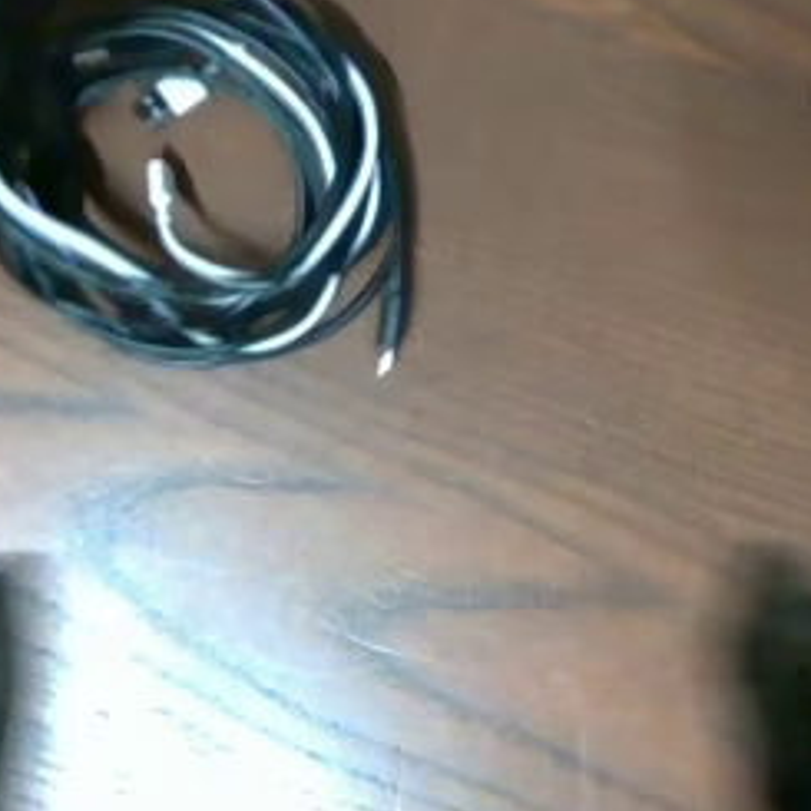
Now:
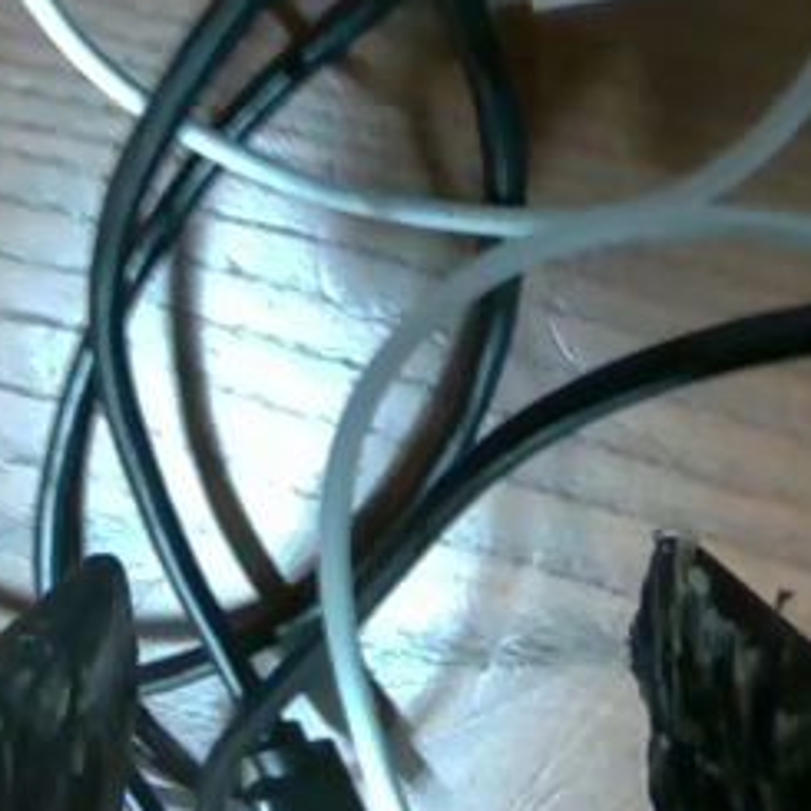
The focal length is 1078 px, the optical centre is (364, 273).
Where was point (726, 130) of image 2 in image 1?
[346, 274]
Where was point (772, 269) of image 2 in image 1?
[360, 326]
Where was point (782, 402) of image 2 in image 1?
[362, 378]
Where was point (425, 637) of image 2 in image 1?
[215, 470]
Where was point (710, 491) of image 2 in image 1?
[333, 413]
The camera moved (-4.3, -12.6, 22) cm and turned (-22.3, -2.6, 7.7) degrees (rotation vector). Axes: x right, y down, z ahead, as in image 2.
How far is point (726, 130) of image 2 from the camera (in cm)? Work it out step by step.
Match in image 1: (346, 274)
Lens distortion: small
Without the rotation = (346, 274) rotated by (22.3, 2.6, -7.7) degrees = (366, -167)
Disparity in x = 366 - 726 = -360 px
Pixels from centre = 366 - 364 = 2 px
Depth = (focal length × move right - pixels from centre × move ahead) / disparity = (1078 × (-4.3) - 2 × 22) / (-360) = (-4635.4 - 44) / (-360) = -4679.4 / (-360) = 13.0 cm
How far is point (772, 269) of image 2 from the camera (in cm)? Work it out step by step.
Match in image 1: (360, 326)
Lens distortion: small
Without the rotation = (360, 326) rotated by (22.3, 2.6, -7.7) degrees = (389, -111)
Disparity in x = 389 - 772 = -383 px
Pixels from centre = 389 - 364 = 25 px
Depth = (focal length × move right - pixels from centre × move ahead) / disparity = (1078 × (-4.3) - 25 × 22) / (-383) = (-4635.4 - 550) / (-383) = -5185.4 / (-383) = 13.5 cm
